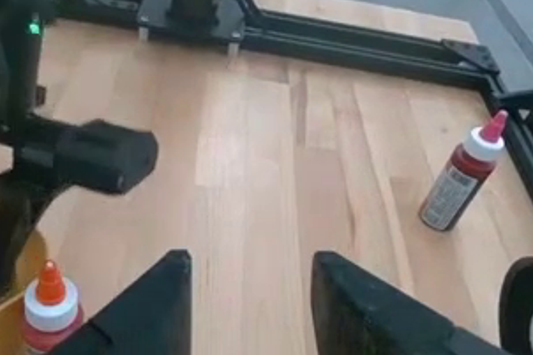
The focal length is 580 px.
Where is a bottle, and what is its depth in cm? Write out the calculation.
Location: (470, 166)
Edge pixels: (429, 226), (505, 112)
Span in the image = √((505 - 429)² + (226 - 112)²) = 137 px
Physical span ≈ 11.7 cm
Depth = focal length × physical span / span in the image = 580 × 11.7 / 137 = 49.5 cm
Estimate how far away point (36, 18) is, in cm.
25.6
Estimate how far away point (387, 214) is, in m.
0.52
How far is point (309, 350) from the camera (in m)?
0.40
